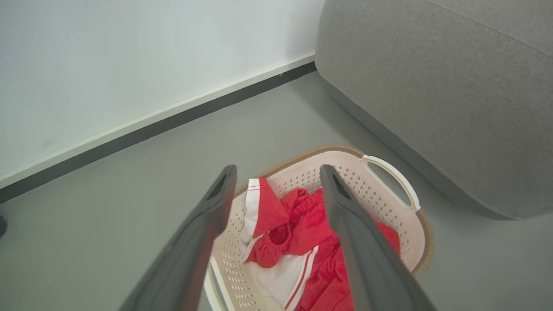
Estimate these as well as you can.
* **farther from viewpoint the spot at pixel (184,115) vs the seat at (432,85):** The spot at pixel (184,115)
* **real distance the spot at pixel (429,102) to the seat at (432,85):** 1.1 in
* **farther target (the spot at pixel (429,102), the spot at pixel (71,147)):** The spot at pixel (71,147)
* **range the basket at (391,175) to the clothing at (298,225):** 7.2 in
